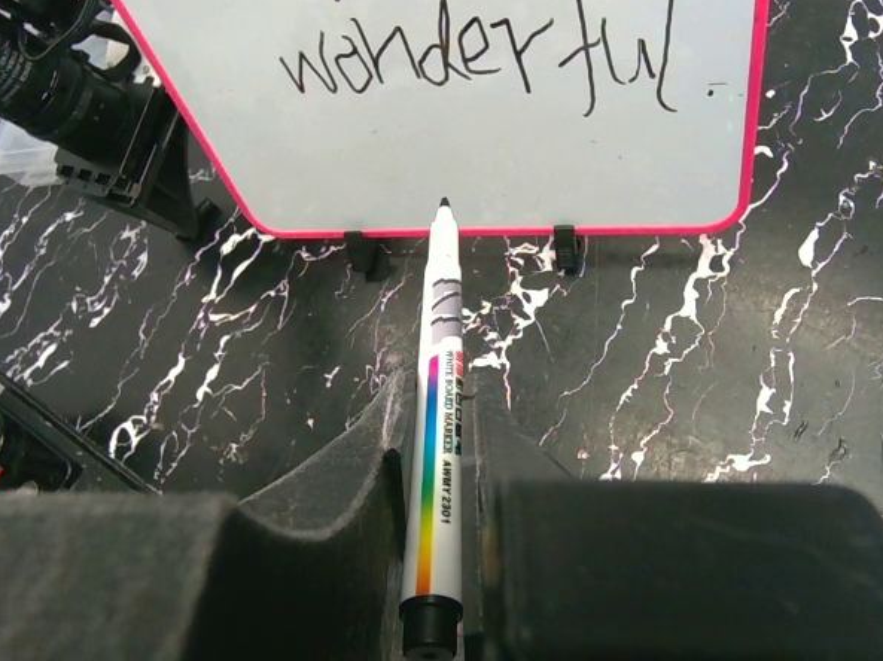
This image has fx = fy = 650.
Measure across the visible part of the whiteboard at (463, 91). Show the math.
Actual span ≈ 34.6 cm
Edges: (170, 91), (758, 91)
Apparent span = 758 - 170 = 588 px
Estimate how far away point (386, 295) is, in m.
0.465
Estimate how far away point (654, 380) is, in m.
0.388
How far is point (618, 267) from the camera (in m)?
0.423
